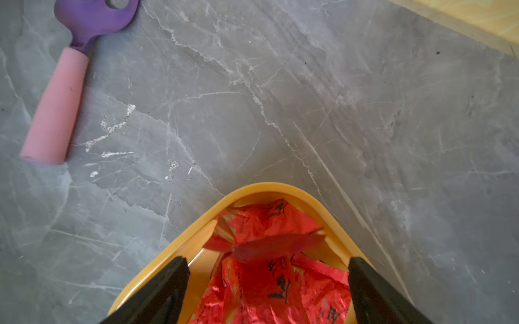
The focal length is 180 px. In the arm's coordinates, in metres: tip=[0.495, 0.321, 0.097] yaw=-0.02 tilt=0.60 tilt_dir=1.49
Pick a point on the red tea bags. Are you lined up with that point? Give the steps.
Red tea bags: pixel (269, 280)
Going straight down, the gripper lands at: (262, 230)
Gap right in the image ≈ 0.004 m
Gap up in the image ≈ -0.019 m
Image right, in the arm's axes = (cos(yaw), sin(yaw)) = (cos(-0.02), sin(-0.02)) = (1.000, -0.020)
Image up, in the arm's axes = (-sin(yaw), cos(yaw)) = (0.020, 1.000)
Move = gap right * image right + gap up * image up = 0.004 * (1.000, -0.020) + (-0.019) * (0.020, 1.000) = (0.004, -0.019) m
New position = tip + move = (0.495, 0.321) + (0.004, -0.019) = (0.499, 0.302) m
Length of the move = sqrt(0.004^2 + (-0.019)^2) = 0.019 m
Lined up (within 0.02 m)? 0.019 < 0.02, so yes
